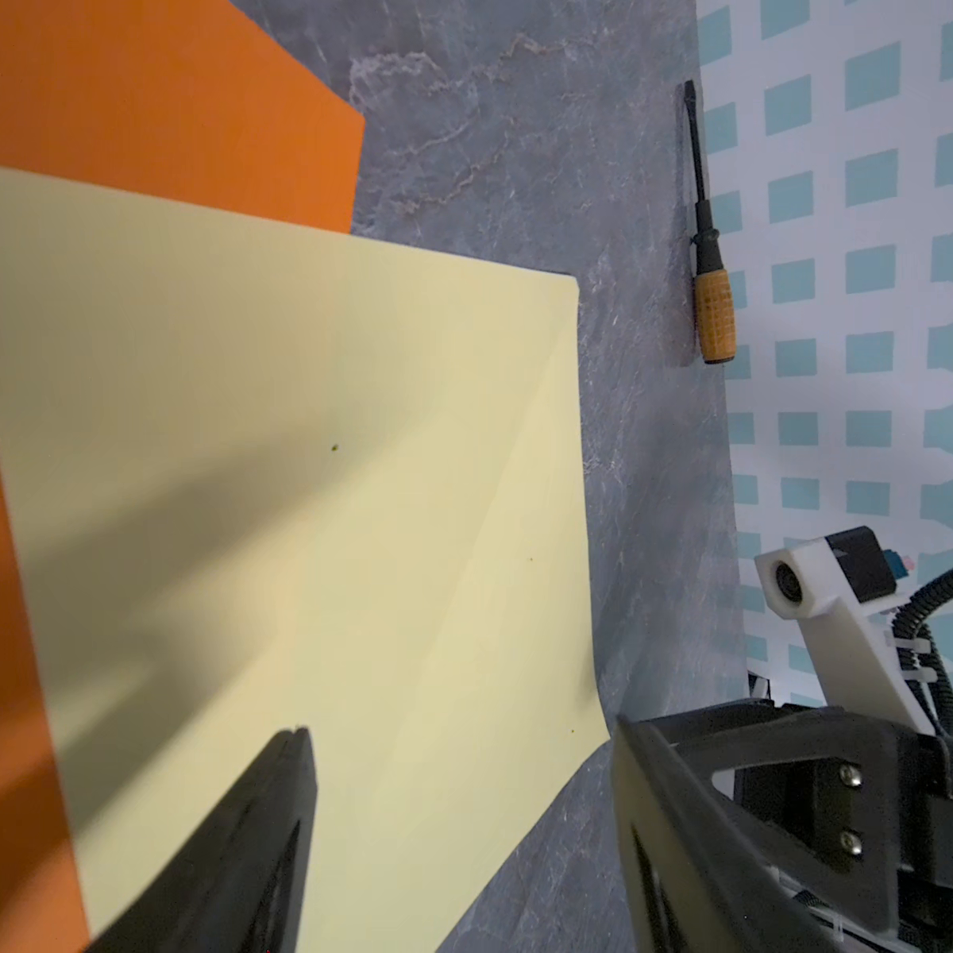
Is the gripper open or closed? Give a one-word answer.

Open

Is the screwdriver seen at 712,306 within a radius of 80 centimeters around the gripper fingertips? Return a boolean.

true

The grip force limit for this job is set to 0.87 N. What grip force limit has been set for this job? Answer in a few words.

0.87 N

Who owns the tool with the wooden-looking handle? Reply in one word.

Unknown

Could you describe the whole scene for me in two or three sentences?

A pale yellow sheet lies over something orange on a grey, marbled surface, with two dark gripper fingers reaching in from the bottom edge. A screwdriver with a tan handle lies near the far edge of the surface, beside a white and light teal checked pattern. At the right, part of a robot arm with a small camera-like device and black cabling is visible.

